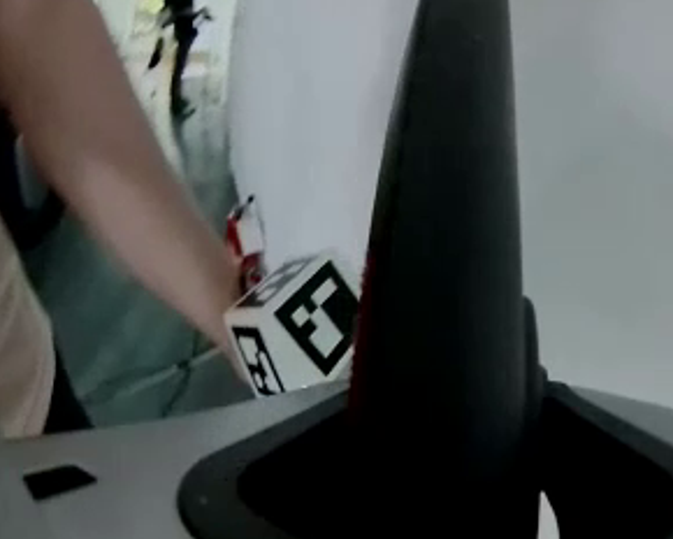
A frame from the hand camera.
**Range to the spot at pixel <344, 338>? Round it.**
9 inches

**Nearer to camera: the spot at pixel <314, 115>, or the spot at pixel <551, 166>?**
The spot at pixel <551, 166>

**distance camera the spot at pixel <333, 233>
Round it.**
26 inches

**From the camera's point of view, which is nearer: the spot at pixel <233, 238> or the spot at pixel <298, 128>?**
The spot at pixel <298, 128>

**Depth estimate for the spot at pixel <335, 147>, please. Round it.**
23 inches

